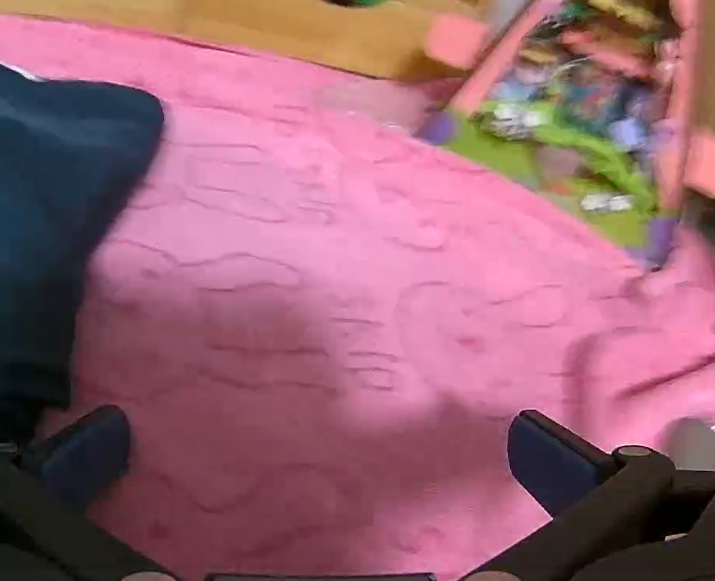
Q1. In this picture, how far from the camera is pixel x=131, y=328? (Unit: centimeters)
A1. 18.4 cm

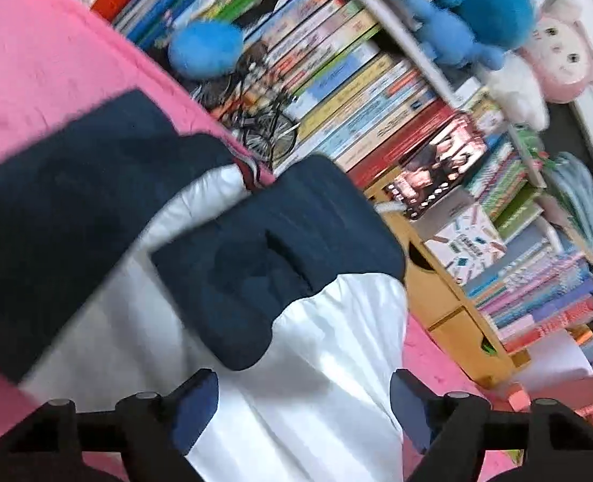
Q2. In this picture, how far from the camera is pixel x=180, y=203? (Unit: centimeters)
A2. 21.4 cm

